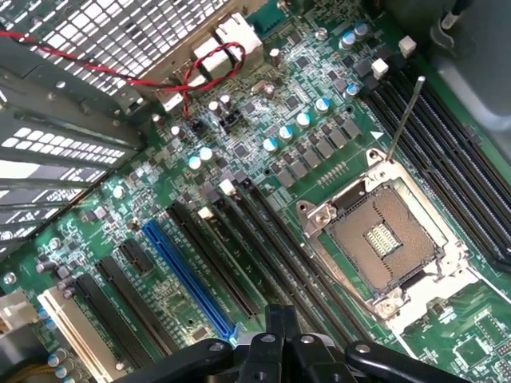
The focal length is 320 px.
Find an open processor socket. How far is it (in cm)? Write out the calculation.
Position in the image: (387, 240)
Edges: (345, 188), (432, 302)
Span in the image = √((432 − 345)² + (302 − 188)²) = 143 px
Actual span ≈ 8.7 cm
Depth = focal length × actual span / span in the image = 320 × 8.7 / 143 = 19.5 cm
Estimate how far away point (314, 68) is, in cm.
20.4
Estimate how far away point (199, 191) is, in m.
0.211
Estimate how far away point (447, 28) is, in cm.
17.3
